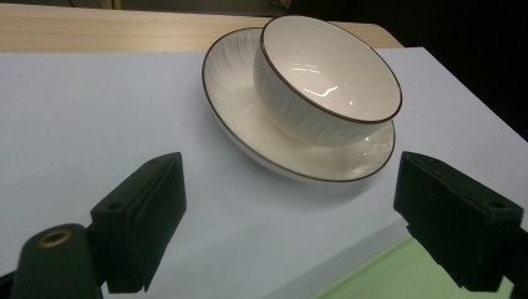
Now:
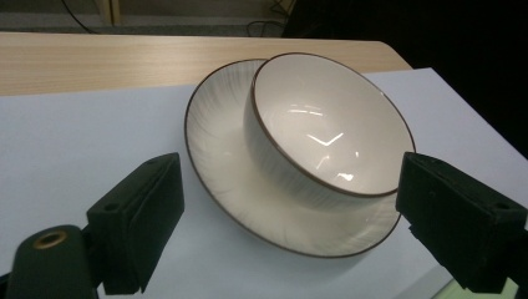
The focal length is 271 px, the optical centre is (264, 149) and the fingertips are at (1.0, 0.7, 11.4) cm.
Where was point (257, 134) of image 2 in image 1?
[266, 75]
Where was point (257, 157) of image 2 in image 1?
[265, 100]
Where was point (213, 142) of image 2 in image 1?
[226, 95]
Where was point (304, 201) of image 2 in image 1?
[307, 131]
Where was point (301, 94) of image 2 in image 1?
[302, 54]
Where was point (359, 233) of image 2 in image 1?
[355, 169]
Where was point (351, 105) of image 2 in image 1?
[345, 62]
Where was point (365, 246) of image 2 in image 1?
[363, 174]
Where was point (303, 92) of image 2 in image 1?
[303, 53]
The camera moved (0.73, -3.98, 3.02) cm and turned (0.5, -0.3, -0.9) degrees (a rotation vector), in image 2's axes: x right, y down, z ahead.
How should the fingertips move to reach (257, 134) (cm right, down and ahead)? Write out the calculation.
In image 1: (266, 75)
Lens distortion: small
With the camera's turn undone = (266, 75) rotated by (-0.5, 0.3, 0.9) degrees = (269, 78)
Parallax in y = 78 - 134 = -56 px
Pixels from centre = 78 - 149 = -71 px
Depth = (focal length * move down - pixels from centre * move ahead) / parallax = (271 * (-3.98) - (-71) * 3.02) / (-56) = (-1078.58 - (-214.42)) / (-56) = -864.16 / (-56) = 15.4 cm
Right of the camera = (x - centre x) * depth / focal length = (257 - 264) * 15.4 / 271 = -0.4 cm
Down from the camera = (y - centre y) * depth / focal length = (134 - 149) * 15.4 / 271 = -0.9 cm
Offset = (right, down, depth) - fingertips = (-0.4, -0.9, 15.4) - (1.0, 0.7, 11.4) = (-1.4, -1.6, 4.0) cm
If I closed now, would that point be between the fingertips? no
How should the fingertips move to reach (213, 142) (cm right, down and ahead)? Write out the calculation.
In image 1: (226, 95)
Lens distortion: small
With the camera's turn undone = (226, 95) rotated by (-0.5, 0.3, 0.9) degrees = (228, 97)
Parallax in y = 97 - 142 = -45 px
Pixels from centre = 97 - 149 = -52 px
Depth = (focal length * move down - pixels from centre * move ahead) / parallax = (271 * (-3.98) - (-52) * 3.02) / (-45) = (-1078.58 - (-157.04)) / (-45) = -921.54 / (-45) = 20.5 cm
Right of the camera = (x - centre x) * depth / focal length = (213 - 264) * 20.5 / 271 = -3.9 cm
Down from the camera = (y - centre y) * depth / focal length = (142 - 149) * 20.5 / 271 = -0.5 cm
Offset = (right, down, depth) - fingertips = (-3.9, -0.5, 20.5) - (1.0, 0.7, 11.4) = (-4.9, -1.2, 9.1) cm
If I closed now, would that point be between the fingertips? no
